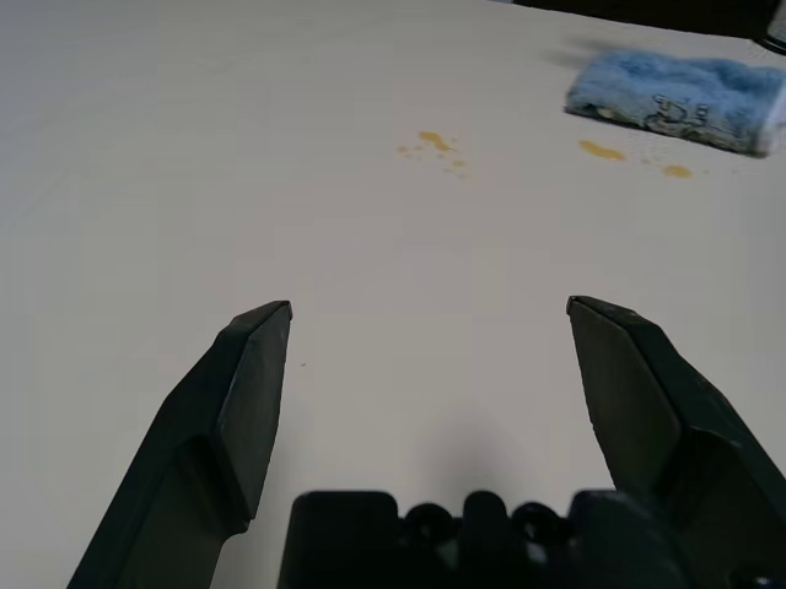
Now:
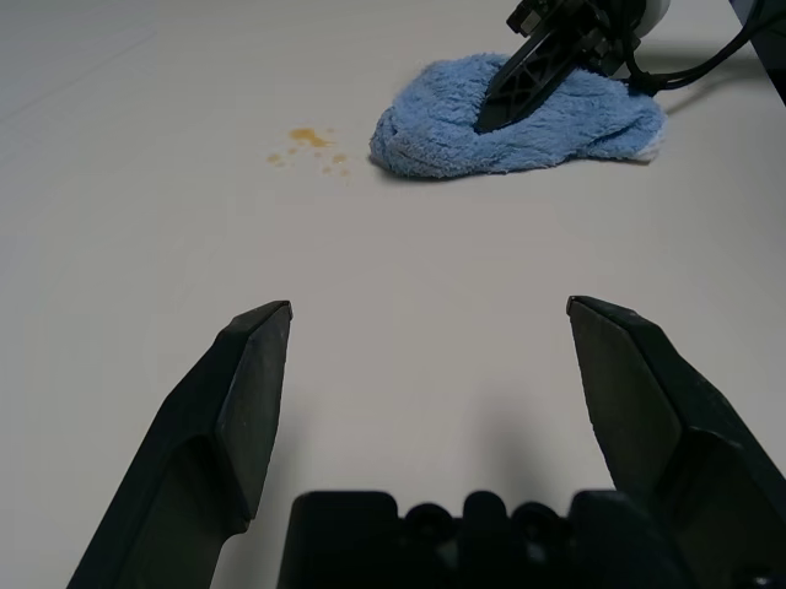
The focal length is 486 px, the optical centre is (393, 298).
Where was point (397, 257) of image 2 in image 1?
[500, 267]
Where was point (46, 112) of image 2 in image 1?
[200, 69]
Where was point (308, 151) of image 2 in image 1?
[429, 155]
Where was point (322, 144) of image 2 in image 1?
[443, 151]
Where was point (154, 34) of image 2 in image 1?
[300, 20]
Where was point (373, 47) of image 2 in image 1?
[501, 74]
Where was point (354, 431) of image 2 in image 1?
[443, 405]
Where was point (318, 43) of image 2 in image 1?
[449, 60]
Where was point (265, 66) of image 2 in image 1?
[398, 70]
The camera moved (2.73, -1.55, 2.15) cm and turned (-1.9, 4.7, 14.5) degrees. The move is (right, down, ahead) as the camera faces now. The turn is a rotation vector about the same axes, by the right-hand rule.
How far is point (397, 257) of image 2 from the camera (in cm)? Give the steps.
Same point in image 1: (500, 267)
Lens distortion: small
Corrected for the turn = (500, 267) rotated by (1.9, -4.7, -14.5) degrees = (447, 231)
Disparity in x = 447 - 397 = 50 px
Pixels from centre = 447 - 393 = 54 px
Depth = (focal length · move right - pixels from centre · move ahead) / disparity = (486 · 2.73 - 54 · 2.15) / 50 = (1326.78 - 116.1) / 50 = 1210.68 / 50 = 24.2 cm
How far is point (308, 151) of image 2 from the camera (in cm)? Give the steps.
Same point in image 1: (429, 155)
Lens distortion: small
Corrected for the turn = (429, 155) rotated by (1.9, -4.7, -14.5) degrees = (350, 138)
Disparity in x = 350 - 308 = 42 px
Pixels from centre = 350 - 393 = -43 px
Depth = (focal length · move right - pixels from centre · move ahead) / disparity = (486 · 2.73 - (-43) · 2.15) / 42 = (1326.78 - (-92.45)) / 42 = 1419.23 / 42 = 33.8 cm
